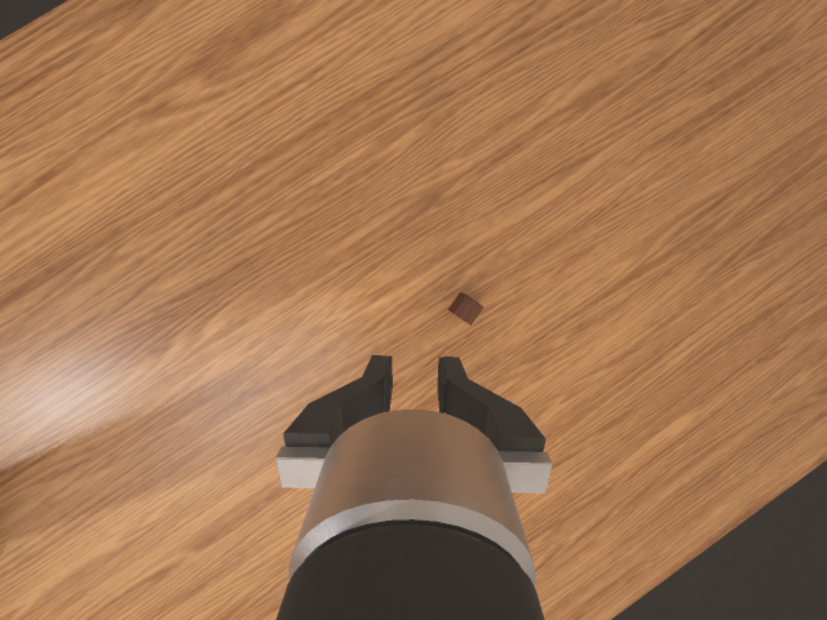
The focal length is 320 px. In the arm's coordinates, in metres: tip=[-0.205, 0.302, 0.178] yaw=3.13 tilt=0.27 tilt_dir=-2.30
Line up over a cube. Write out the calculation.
Cube: at (465, 308)
Spot straight below the gripper: (393, 326)
Gap right in the picture ≈ 0.061 m
Gap up in the picture ≈ 0.020 m
Picture right, in the arm's axes = (cos(yaw), sin(yaw)) = (cos(3.13), sin(3.13)) = (-1.000, 0.012)
Picture up, in the arm's axes = (-sin(yaw), cos(yaw)) = (-0.012, -1.000)
Move = gap right * picture right + gap up * picture up = 0.061 * (-1.000, 0.012) + 0.020 * (-0.012, -1.000) = (-0.061, -0.019) m
New position = tip + move = (-0.205, 0.302) + (-0.061, -0.019) = (-0.266, 0.283) m
Distance to move = sqrt((-0.061)^2 + (-0.019)^2) = 0.064 m
Lined up to begin with (within 0.02 m)? 0.064 >= 0.02, so no
